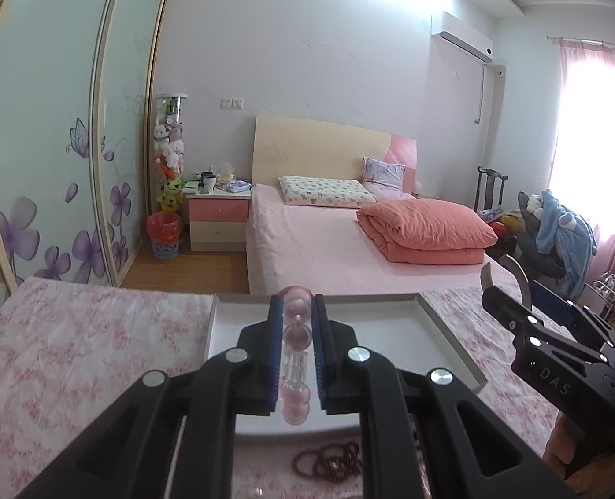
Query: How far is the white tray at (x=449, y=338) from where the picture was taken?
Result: ~0.34 m
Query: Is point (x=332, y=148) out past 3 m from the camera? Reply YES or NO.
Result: NO
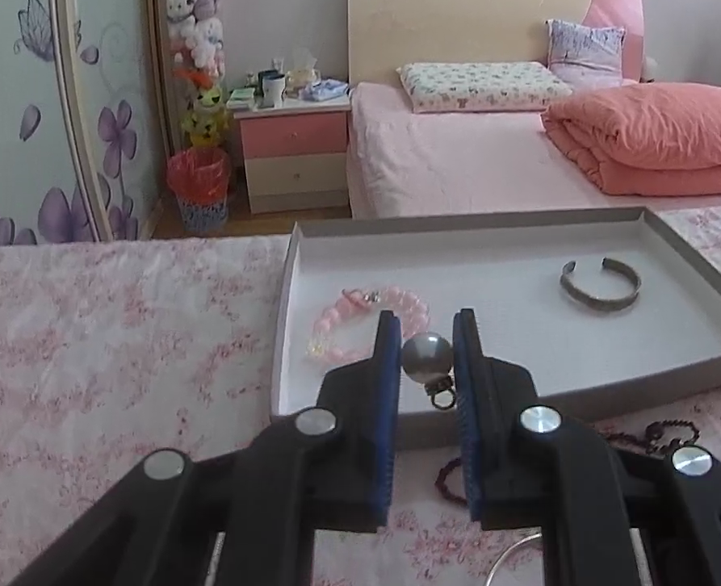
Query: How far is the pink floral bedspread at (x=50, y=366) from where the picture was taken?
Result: ~0.31 m
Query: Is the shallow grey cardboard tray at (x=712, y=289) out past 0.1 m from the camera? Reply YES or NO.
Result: YES
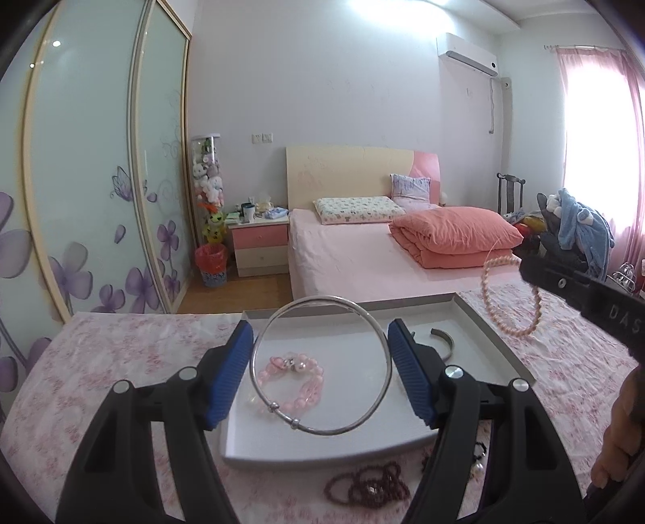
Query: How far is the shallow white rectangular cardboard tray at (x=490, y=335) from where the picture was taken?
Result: ~0.27 m
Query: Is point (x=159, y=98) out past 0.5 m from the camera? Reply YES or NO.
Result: YES
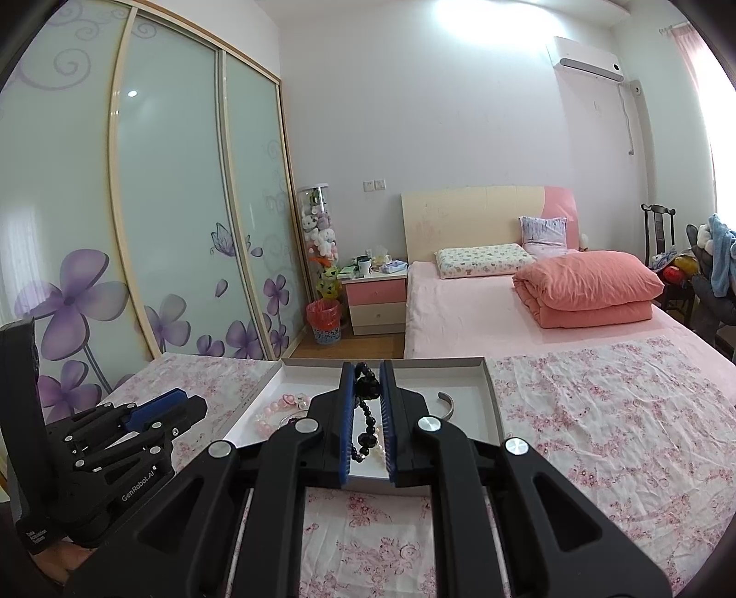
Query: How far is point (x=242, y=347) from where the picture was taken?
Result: ~1.50 m
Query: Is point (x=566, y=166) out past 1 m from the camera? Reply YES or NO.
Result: YES
